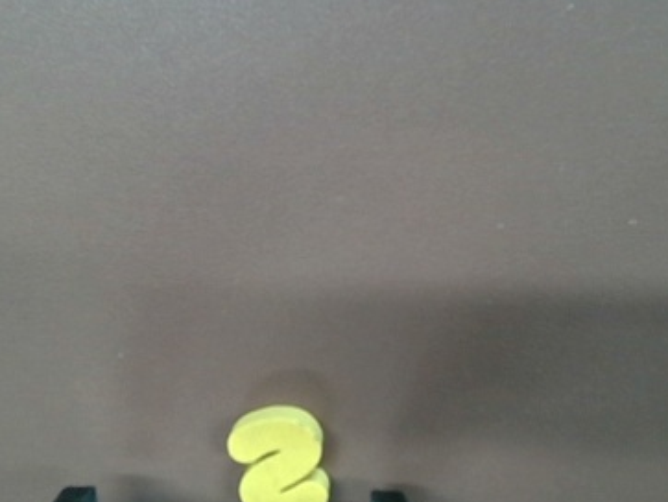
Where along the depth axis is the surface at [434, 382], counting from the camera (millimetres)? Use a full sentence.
Looking through the camera, the surface at [434, 382] is about 155 mm away.
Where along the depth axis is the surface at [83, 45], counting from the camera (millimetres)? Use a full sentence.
Looking through the camera, the surface at [83, 45] is about 150 mm away.
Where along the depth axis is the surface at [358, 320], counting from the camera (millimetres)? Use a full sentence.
Looking through the camera, the surface at [358, 320] is about 154 mm away.
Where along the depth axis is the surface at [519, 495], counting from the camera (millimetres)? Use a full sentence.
Looking through the camera, the surface at [519, 495] is about 158 mm away.
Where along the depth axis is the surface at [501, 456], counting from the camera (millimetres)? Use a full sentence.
Looking through the camera, the surface at [501, 456] is about 157 mm away.
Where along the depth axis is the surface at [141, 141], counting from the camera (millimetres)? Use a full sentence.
Looking through the camera, the surface at [141, 141] is about 152 mm away.
